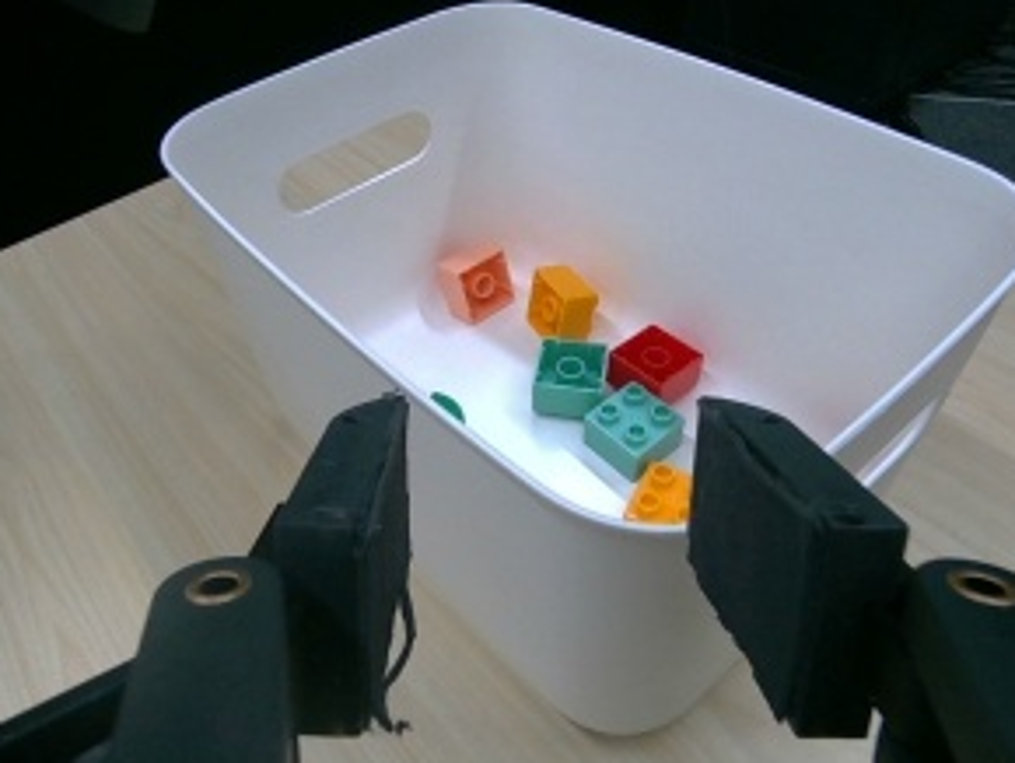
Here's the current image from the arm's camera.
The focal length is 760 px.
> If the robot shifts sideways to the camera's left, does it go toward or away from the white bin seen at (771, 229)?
away from
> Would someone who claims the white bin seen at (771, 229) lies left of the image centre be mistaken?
yes
